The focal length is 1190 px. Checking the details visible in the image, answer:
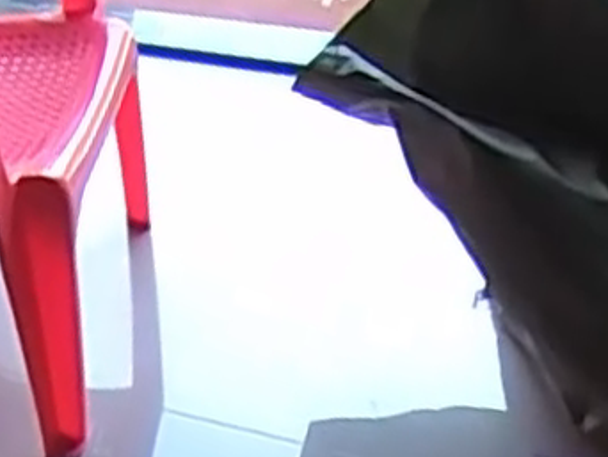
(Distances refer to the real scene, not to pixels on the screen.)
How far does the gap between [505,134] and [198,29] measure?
1063mm

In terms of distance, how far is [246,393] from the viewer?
211.2cm

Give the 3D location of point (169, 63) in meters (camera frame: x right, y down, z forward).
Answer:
(-0.257, -0.317, 2.252)

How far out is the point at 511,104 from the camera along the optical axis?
1.23 m

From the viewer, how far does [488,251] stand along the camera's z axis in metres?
1.32

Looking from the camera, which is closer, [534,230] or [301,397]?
[534,230]

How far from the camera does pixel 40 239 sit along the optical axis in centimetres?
118.9

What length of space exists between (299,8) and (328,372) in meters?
1.18

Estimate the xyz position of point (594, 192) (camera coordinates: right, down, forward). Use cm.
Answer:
(28.9, -3.7, 121.6)

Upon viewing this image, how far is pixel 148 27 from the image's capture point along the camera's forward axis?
2.25 m

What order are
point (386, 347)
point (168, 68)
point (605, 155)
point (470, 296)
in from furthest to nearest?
point (168, 68) > point (386, 347) > point (470, 296) > point (605, 155)

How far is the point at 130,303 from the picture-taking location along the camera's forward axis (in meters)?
1.88

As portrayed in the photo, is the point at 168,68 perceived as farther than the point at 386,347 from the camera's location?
Yes

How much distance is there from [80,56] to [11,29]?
0.12m

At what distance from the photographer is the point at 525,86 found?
3.939ft

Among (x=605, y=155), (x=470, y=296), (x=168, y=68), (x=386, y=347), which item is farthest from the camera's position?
(x=168, y=68)

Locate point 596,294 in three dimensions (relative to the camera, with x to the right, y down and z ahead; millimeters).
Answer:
(288, 64, 1214)

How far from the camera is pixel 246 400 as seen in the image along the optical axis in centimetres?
210.9

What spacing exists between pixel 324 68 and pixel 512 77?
19.9 centimetres

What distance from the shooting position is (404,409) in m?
1.84

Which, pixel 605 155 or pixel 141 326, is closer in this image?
pixel 605 155

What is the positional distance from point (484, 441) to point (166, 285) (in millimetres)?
864

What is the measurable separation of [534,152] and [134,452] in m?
1.04
